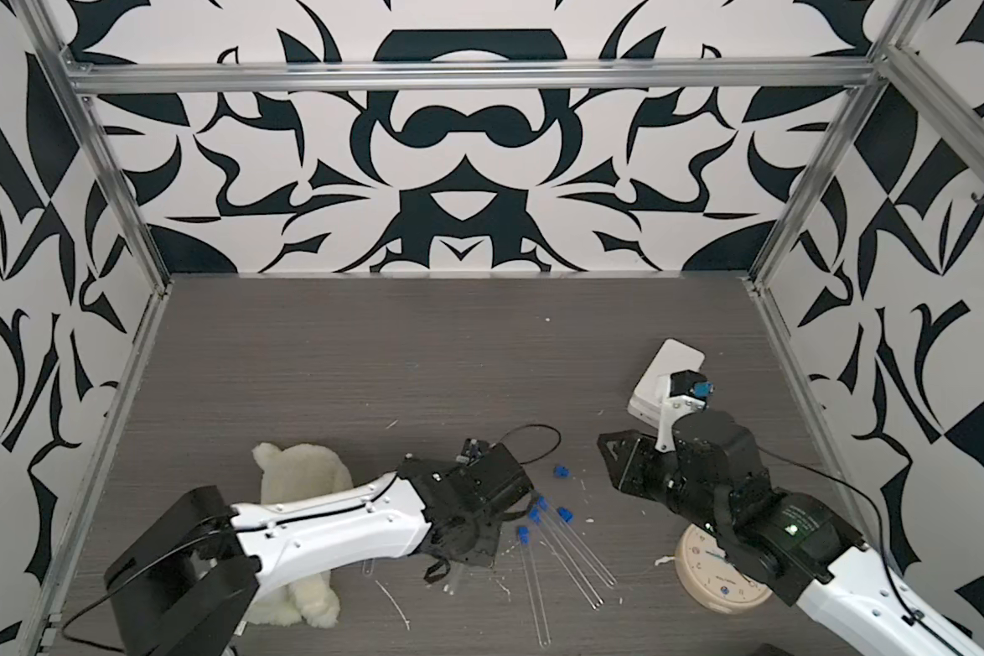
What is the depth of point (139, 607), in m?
0.454
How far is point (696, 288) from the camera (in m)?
1.244
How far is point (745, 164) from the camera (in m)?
1.097
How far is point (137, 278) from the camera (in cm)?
123.2
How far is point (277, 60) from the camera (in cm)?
93.1
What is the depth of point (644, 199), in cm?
114.8
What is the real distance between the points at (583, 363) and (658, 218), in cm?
32.5
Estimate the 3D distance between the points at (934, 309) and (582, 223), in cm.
54.6
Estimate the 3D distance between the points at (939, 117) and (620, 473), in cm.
62.8
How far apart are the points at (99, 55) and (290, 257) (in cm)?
45.2
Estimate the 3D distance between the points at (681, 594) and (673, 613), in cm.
2.8
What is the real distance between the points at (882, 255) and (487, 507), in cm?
75.5
